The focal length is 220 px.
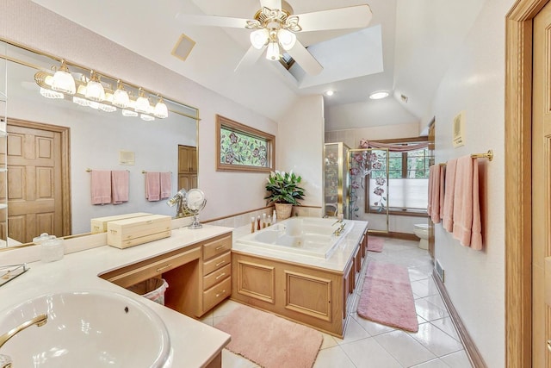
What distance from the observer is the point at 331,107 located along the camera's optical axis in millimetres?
4660

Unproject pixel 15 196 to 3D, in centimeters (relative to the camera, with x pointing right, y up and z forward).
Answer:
(-162, -8, 138)

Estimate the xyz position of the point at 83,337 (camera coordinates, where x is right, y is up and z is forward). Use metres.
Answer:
(-0.78, -0.62, 0.89)

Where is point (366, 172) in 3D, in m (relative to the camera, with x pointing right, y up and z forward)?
(1.93, 0.24, 4.68)

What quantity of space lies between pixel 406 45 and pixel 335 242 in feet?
7.43

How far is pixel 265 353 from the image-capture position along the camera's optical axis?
162 cm

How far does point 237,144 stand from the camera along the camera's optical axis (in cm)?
329

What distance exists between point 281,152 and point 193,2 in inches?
105

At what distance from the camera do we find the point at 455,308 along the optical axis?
1.96 meters

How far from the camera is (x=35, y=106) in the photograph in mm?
1440

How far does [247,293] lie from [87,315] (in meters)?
1.48

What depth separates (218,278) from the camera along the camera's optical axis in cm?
213

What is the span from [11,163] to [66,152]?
0.26 m

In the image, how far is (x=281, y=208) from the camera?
12.7 ft

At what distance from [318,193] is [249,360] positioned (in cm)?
282

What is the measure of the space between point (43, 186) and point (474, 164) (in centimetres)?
283

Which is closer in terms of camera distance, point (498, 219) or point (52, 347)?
point (52, 347)

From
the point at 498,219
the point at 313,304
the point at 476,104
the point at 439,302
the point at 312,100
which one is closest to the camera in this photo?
the point at 498,219

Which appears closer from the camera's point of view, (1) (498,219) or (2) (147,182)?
(1) (498,219)

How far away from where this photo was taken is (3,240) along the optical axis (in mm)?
1341

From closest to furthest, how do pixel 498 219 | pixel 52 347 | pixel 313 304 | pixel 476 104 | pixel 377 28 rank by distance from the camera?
pixel 52 347, pixel 498 219, pixel 476 104, pixel 313 304, pixel 377 28

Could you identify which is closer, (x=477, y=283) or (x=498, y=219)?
(x=498, y=219)

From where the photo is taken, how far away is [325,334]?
6.01 feet
